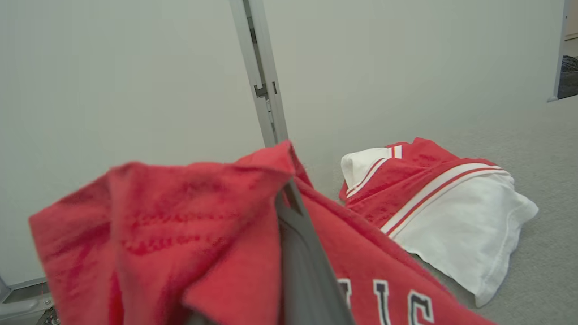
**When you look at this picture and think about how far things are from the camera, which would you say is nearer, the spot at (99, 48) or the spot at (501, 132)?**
the spot at (501, 132)

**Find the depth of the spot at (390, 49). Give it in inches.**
about 32.3 inches

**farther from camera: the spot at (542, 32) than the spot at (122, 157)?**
yes

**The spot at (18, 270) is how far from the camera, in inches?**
about 31.4 inches

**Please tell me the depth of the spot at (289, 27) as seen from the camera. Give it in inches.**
about 28.9 inches

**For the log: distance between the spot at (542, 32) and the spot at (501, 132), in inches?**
about 26.7 inches

